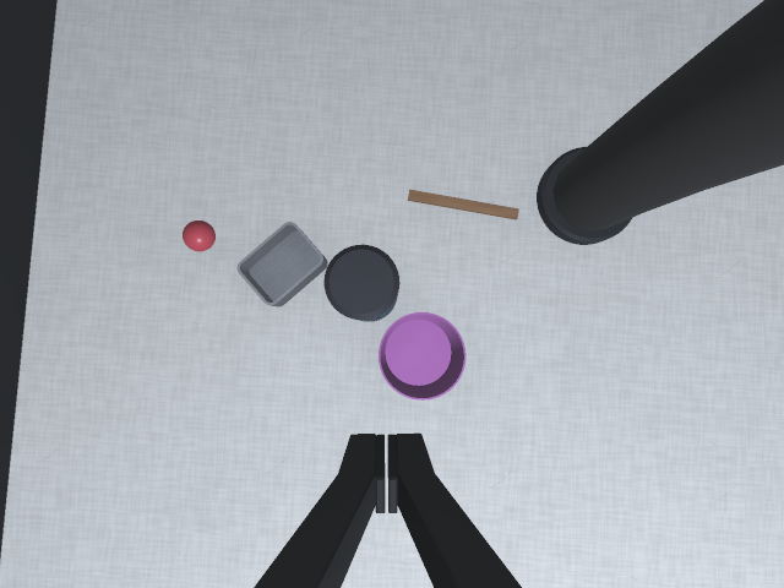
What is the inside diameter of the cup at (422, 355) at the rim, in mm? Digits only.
68
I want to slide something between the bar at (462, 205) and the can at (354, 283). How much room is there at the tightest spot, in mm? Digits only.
70
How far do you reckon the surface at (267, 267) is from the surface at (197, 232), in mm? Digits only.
69
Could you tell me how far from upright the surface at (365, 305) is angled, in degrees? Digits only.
90
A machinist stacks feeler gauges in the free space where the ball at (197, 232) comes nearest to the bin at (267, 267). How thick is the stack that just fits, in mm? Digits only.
36
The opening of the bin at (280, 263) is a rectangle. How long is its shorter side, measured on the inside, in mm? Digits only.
45
